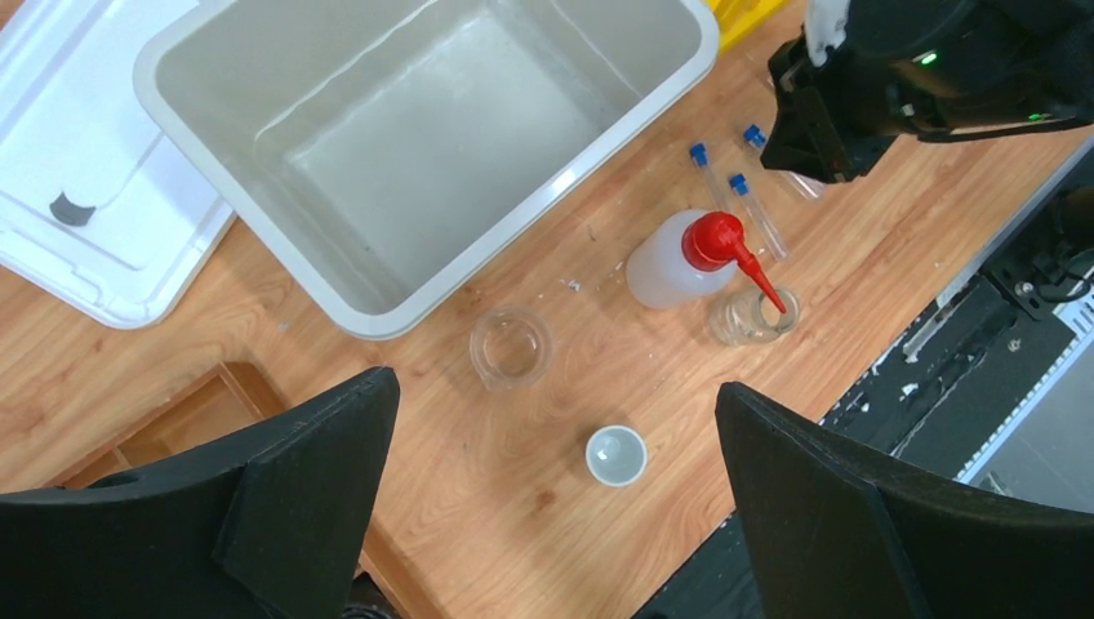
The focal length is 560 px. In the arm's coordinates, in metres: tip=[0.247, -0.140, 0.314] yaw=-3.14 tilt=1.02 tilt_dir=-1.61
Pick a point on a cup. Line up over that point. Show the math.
Cup: pixel (616, 455)
Going straight down, the gripper lands at: (529, 391)
Offset right in the image ~ 0.067 m
Offset up in the image ~ -0.047 m
Image right, in the arm's axes = (cos(yaw), sin(yaw)) = (cos(-3.14), sin(-3.14)) = (-1.000, -0.002)
Image up, in the arm's axes = (-sin(yaw), cos(yaw)) = (0.002, -1.000)
Move = offset right * image right + offset up * image up = 0.067 * (-1.000, -0.002) + (-0.047) * (0.002, -1.000) = (-0.067, 0.047) m
Goal = tip + move = (0.247, -0.140) + (-0.067, 0.047) = (0.180, -0.093) m
Length of the move = sqrt((-0.067)**2 + 0.047**2) = 0.082 m
Lined up before the move (within 0.02 m)? 0.082 >= 0.02, so no
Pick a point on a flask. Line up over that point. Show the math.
Flask: pixel (748, 315)
Going straight down, the gripper lands at: (529, 391)
Offset right in the image ~ 0.158 m
Offset up in the image ~ 0.059 m
Image right, in the arm's axes = (cos(yaw), sin(yaw)) = (cos(-3.14), sin(-3.14)) = (-1.000, -0.002)
Image up, in the arm's axes = (-sin(yaw), cos(yaw)) = (0.002, -1.000)
Move = offset right * image right + offset up * image up = 0.158 * (-1.000, -0.002) + 0.059 * (0.002, -1.000) = (-0.158, -0.059) m
Goal = tip + move = (0.247, -0.140) + (-0.158, -0.059) = (0.089, -0.199) m
Length of the move = sqrt((-0.158)**2 + (-0.059)**2) = 0.169 m
Lined up before the move (within 0.02 m)? 0.169 >= 0.02, so no
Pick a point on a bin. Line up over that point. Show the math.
Bin: pixel (387, 323)
Going straight down, the gripper lands at: (529, 391)
Offset right in the image ~ -0.081 m
Offset up in the image ~ 0.033 m
Image right, in the arm's axes = (cos(yaw), sin(yaw)) = (cos(-3.14), sin(-3.14)) = (-1.000, -0.002)
Image up, in the arm's axes = (-sin(yaw), cos(yaw)) = (0.002, -1.000)
Move = offset right * image right + offset up * image up = -0.081 * (-1.000, -0.002) + 0.033 * (0.002, -1.000) = (0.081, -0.033) m
Goal = tip + move = (0.247, -0.140) + (0.081, -0.033) = (0.328, -0.173) m
Length of the move = sqrt(0.081**2 + (-0.033)**2) = 0.087 m
Lined up before the move (within 0.02 m)? 0.087 >= 0.02, so no
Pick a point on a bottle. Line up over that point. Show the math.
Bottle: pixel (665, 263)
Going straight down, the gripper lands at: (529, 391)
Offset right in the image ~ 0.085 m
Offset up in the image ~ 0.086 m
Image right, in the arm's axes = (cos(yaw), sin(yaw)) = (cos(-3.14), sin(-3.14)) = (-1.000, -0.002)
Image up, in the arm's axes = (-sin(yaw), cos(yaw)) = (0.002, -1.000)
Move = offset right * image right + offset up * image up = 0.085 * (-1.000, -0.002) + 0.086 * (0.002, -1.000) = (-0.085, -0.086) m
Goal = tip + move = (0.247, -0.140) + (-0.085, -0.086) = (0.162, -0.226) m
Length of the move = sqrt((-0.085)**2 + (-0.086)**2) = 0.121 m
Lined up before the move (within 0.02 m)? 0.121 >= 0.02, so no
